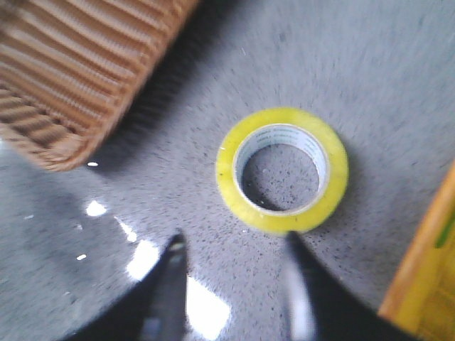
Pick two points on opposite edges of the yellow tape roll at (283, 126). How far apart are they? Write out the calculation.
Real size ≈ 11.1 cm
Opposite edges: (216, 170), (348, 170)
Size in the image = 348 − 216 = 132 px
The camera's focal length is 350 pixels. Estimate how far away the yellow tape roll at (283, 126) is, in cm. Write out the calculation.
Depth = focal length × real size ÷ size in the image = 350 × 11.1 ÷ 132 = 29.4 cm
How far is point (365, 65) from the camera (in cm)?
35.9
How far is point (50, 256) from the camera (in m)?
0.35
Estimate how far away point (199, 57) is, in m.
0.39
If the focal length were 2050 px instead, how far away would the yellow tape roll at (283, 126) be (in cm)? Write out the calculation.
Depth = focal length × real size ÷ size in the image = 2050 × 11.1 ÷ 132 = 172.4 cm
